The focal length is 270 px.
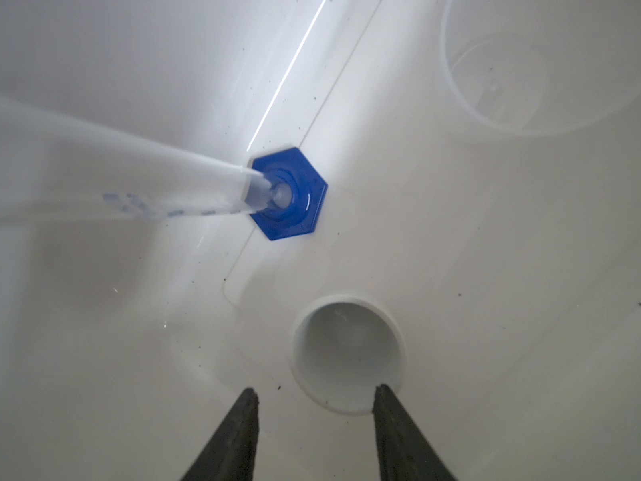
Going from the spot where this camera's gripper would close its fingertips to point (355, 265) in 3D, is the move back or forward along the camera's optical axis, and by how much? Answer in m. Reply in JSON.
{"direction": "forward", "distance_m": 0.040}

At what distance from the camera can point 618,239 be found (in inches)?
4.34

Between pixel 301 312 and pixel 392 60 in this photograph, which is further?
pixel 301 312

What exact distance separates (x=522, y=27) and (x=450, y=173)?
0.183 feet

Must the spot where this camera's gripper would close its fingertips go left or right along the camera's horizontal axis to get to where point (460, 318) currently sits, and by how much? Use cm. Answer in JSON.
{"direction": "right", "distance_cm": 6.8}

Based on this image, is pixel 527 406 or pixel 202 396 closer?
pixel 527 406

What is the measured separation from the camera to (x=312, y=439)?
0.148m

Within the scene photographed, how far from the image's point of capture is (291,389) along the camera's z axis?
0.484 feet

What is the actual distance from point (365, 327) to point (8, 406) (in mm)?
301

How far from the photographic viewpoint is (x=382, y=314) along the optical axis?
131 mm

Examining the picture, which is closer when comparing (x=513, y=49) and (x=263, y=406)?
(x=513, y=49)

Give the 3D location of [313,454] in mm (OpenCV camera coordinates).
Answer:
(-4, 114, 150)

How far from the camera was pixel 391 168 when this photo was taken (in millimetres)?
125

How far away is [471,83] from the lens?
11.5 centimetres

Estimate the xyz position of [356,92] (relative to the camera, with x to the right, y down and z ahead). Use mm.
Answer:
(16, -62, 124)

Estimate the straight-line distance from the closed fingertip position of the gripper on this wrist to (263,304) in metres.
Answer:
0.063

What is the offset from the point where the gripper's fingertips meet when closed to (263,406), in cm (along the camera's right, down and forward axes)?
(-3.0, 3.6, 6.0)

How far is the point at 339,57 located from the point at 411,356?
135 mm

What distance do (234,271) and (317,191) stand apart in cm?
6.2

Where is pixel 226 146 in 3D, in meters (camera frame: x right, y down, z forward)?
(-0.047, -0.044, 0.135)

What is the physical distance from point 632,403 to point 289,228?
0.167 metres

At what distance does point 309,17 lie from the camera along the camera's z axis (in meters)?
0.120

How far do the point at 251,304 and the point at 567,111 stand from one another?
0.162 m

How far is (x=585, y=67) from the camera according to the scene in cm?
10.7

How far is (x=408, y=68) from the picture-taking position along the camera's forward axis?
4.68 inches
